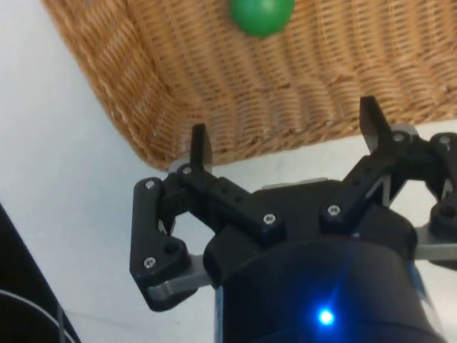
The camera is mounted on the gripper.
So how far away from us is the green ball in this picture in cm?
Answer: 29.8 cm
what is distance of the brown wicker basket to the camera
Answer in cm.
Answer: 34.8 cm
